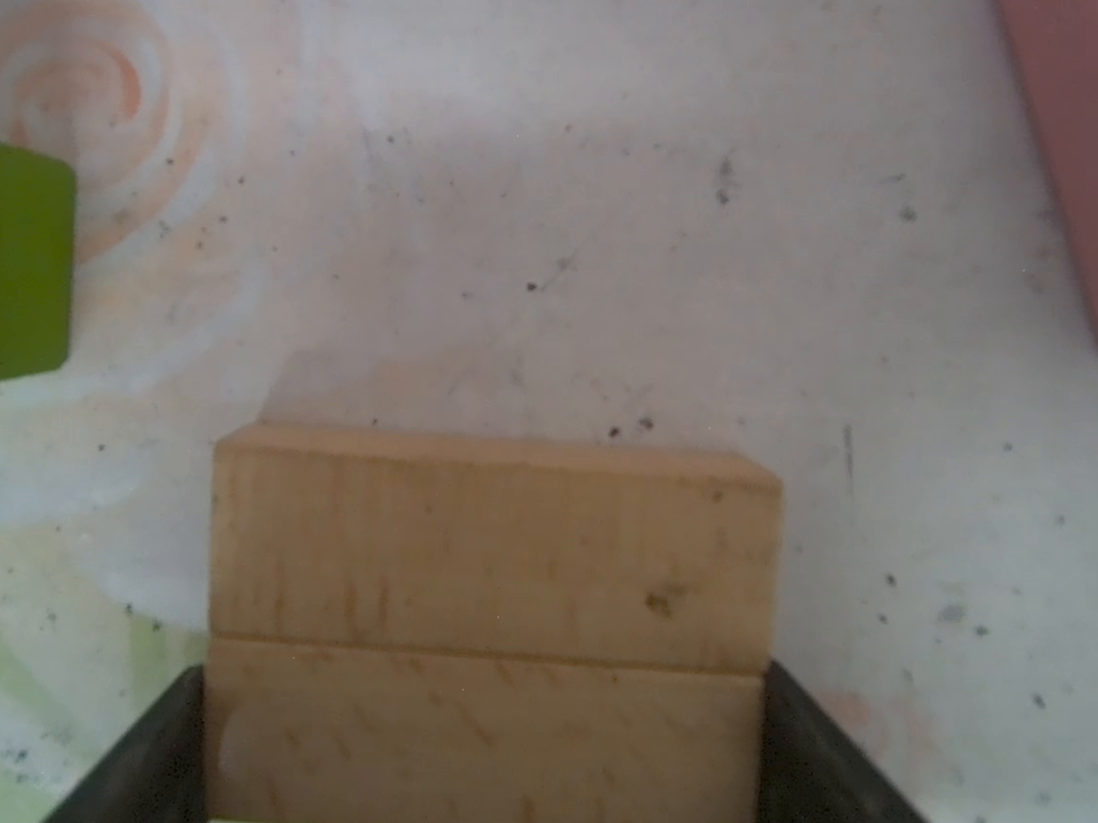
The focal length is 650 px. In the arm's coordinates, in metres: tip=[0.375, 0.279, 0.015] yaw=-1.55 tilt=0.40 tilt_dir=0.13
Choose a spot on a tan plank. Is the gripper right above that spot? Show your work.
Tan plank: at (353, 740)
Where the gripper would land: (472, 702)
Error right in the picture ≈ -0.015 m
Error up in the picture ≈ 0.001 m
Picture right, in the arm's axes = (cos(yaw), sin(yaw)) = (cos(-1.55), sin(-1.55)) = (0.021, -1.000)
Picture up, in the arm's axes = (-sin(yaw), cos(yaw)) = (1.000, 0.021)
Move = error right · picture right + error up · picture up = -0.015 · (0.021, -1.000) + 0.001 · (1.000, 0.021) = (0.001, 0.015) m
Goal = tip + move = (0.375, 0.279) + (0.001, 0.015) = (0.376, 0.294) m
Length of the move = √(0.001² + 0.015²) = 0.015 m
Lined up (within 0.02 m)? 0.015 < 0.02, so yes
